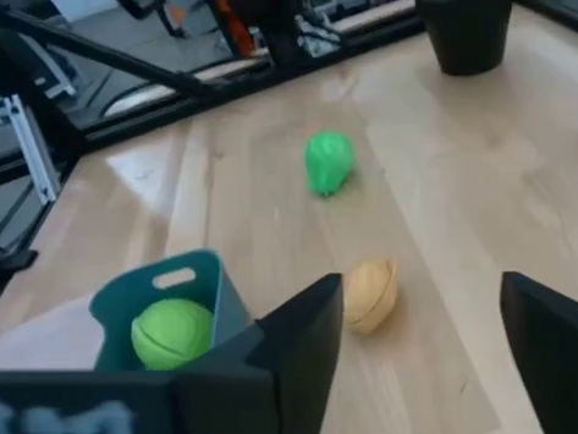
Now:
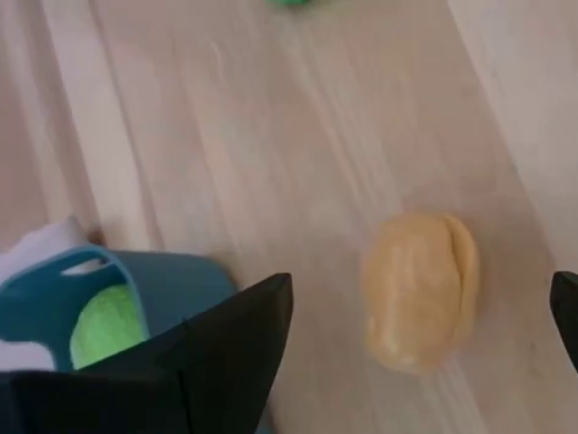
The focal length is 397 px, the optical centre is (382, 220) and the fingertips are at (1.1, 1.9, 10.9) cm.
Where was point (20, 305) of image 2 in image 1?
[111, 298]
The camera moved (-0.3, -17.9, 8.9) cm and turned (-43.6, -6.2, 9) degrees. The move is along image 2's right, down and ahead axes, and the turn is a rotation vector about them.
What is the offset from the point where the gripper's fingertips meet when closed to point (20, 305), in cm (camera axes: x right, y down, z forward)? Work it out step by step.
Same point in image 1: (111, 298)
Lens distortion: small
With the camera's turn undone = (111, 298) rotated by (43.6, 6.2, -9) degrees = (136, 20)
Disparity in y = 20 - 305 = -285 px
Pixels from centre = 20 - 220 = -200 px
Depth = (focal length × move down - pixels from centre × move ahead) / disparity = (397 × (-17.9) - (-200) × 8.9) / (-285) = (-7106.3 - (-1780)) / (-285) = -5326.3 / (-285) = 18.7 cm
Right of the camera ≈ -17.3 cm
Down from the camera ≈ 4.0 cm
From the fingertips = (right, down, depth) - fingertips = (-17.3, 4.0, 18.7) - (1.1, 1.9, 10.9) = (-18.4, 2.1, 7.8) cm
Between the fingers? no
